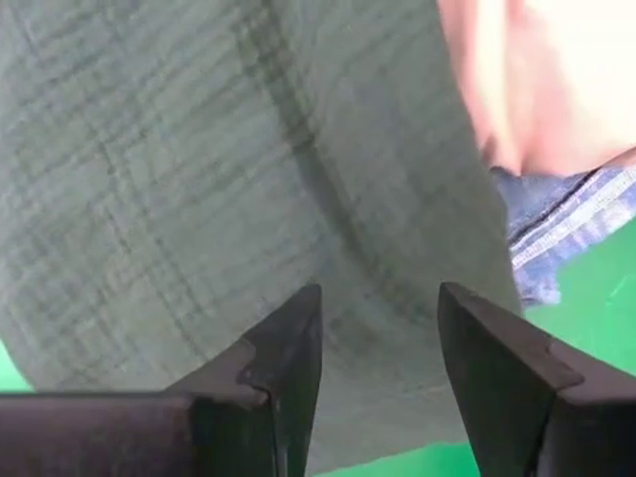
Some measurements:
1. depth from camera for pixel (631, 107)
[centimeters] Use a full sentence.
Looking through the camera, pixel (631, 107) is about 13.0 cm away.
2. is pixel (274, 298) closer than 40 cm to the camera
Yes.
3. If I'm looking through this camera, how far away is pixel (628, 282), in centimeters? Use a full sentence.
The range from the camera to pixel (628, 282) is 22.3 cm.
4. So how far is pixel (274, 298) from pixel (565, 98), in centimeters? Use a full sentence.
The real-world distance between pixel (274, 298) and pixel (565, 98) is approximately 11.6 cm.
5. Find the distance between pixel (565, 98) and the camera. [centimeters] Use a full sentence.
Looking through the camera, pixel (565, 98) is about 12.9 cm away.
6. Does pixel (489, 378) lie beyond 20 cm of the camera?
No.
